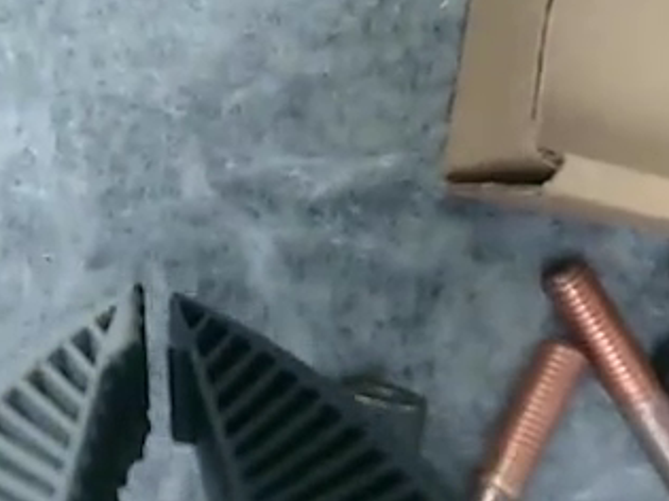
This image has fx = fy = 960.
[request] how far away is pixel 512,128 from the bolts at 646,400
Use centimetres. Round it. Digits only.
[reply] 6
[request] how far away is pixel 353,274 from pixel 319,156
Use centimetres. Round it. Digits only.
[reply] 2
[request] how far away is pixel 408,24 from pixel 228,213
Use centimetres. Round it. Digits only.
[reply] 5
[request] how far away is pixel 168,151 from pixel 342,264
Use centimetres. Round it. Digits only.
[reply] 4
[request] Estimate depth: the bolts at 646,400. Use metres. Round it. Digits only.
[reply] 0.17
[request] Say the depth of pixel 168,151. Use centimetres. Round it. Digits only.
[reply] 16
